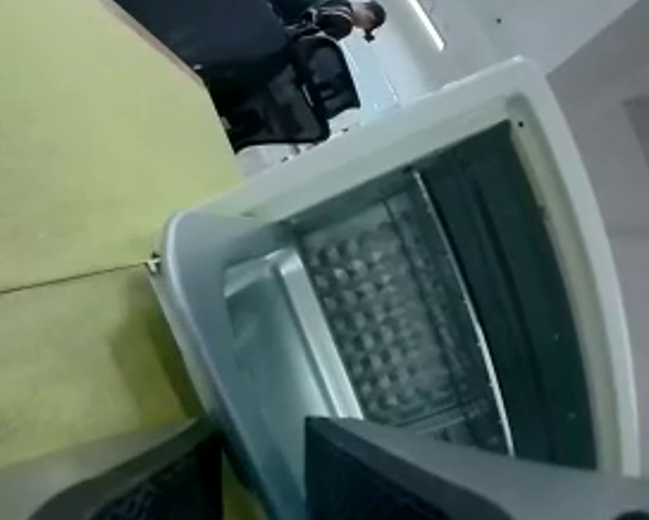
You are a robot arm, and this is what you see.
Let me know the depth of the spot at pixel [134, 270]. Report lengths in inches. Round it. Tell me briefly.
It's about 8 in away.
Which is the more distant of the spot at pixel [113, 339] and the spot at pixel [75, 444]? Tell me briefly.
The spot at pixel [113, 339] is deeper.
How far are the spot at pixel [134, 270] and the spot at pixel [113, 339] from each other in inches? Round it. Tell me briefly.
Straight line: 2 in.
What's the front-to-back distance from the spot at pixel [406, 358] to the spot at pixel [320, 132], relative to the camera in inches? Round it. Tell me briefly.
Roughly 35 in.
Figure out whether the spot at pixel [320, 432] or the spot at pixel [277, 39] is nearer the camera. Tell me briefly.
The spot at pixel [320, 432] is nearer.
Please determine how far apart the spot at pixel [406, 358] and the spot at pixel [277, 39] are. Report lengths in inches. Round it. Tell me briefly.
Around 33 in.
